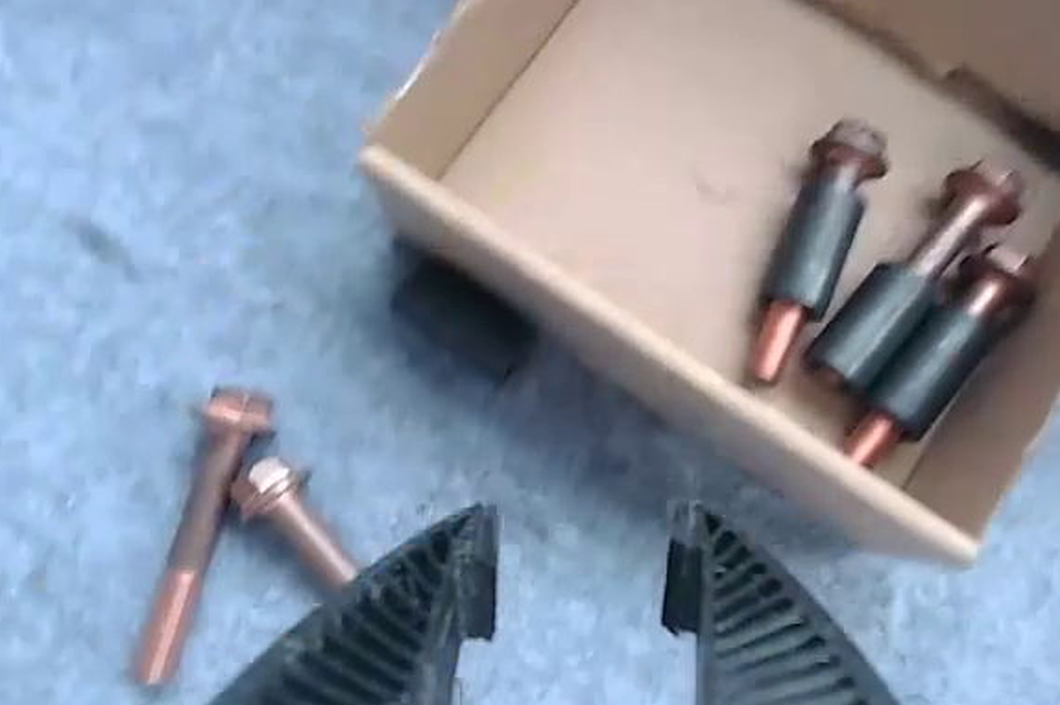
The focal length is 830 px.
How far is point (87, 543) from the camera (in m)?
0.206
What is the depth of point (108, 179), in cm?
22.3
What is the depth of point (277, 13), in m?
0.235
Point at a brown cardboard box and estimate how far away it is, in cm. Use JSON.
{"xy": [595, 137], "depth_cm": 23.1}
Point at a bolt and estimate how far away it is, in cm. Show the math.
Pixel: (235, 414)
Edges: (165, 682), (244, 390)
Apparent size = √((244 − 165)² + (682 − 390)²) = 302 px
Real size ≈ 7.2 cm
Depth = focal length × real size / apparent size = 830 × 7.2 / 302 = 19.8 cm
